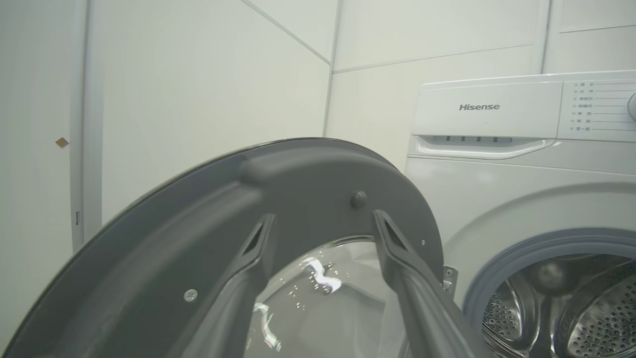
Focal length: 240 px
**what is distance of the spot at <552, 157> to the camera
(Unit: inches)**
12.2 in

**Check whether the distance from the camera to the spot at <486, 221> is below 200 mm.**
No

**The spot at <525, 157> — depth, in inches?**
12.8 in

